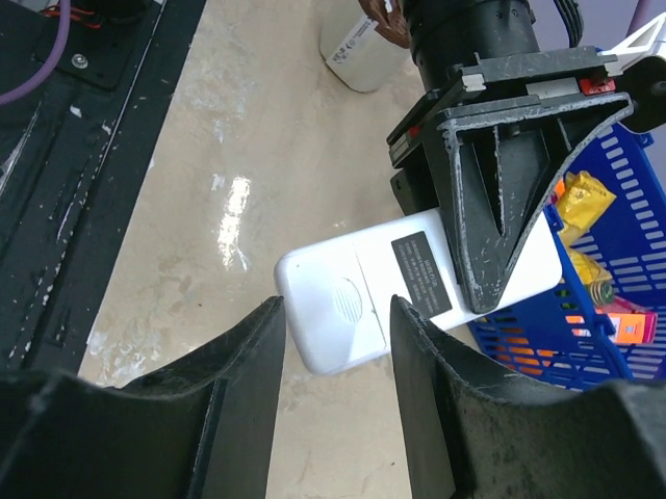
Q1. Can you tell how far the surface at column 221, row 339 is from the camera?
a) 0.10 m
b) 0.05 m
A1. a

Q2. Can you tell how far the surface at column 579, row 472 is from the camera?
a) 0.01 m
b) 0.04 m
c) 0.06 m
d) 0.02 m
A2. b

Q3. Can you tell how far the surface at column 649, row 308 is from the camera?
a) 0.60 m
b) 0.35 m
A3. a

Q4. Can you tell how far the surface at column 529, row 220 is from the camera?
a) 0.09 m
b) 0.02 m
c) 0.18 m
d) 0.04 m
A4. c

